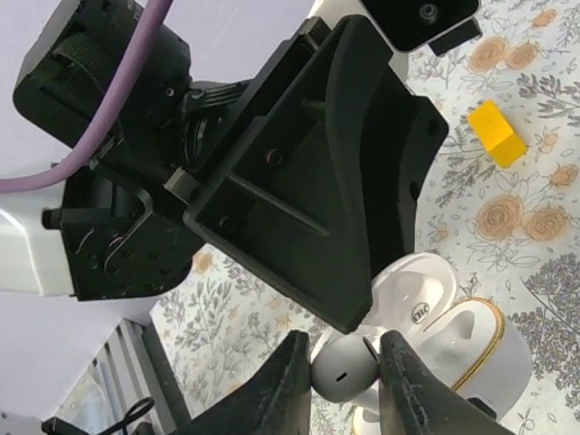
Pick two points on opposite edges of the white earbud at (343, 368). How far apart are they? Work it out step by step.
Real size: about 1.5 cm
Edges: (328, 342), (359, 394)
Apparent size = sqrt((359 - 328)^2 + (394 - 342)^2) = 61 px
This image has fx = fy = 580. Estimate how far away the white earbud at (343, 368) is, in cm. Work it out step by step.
Depth = focal length * real size / apparent size = 580 * 1.5 / 61 = 14.3 cm
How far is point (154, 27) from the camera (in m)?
0.209
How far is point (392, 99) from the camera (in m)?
0.239
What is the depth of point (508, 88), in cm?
49.2
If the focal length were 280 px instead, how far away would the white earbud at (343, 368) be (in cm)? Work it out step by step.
Depth = focal length * real size / apparent size = 280 * 1.5 / 61 = 6.9 cm
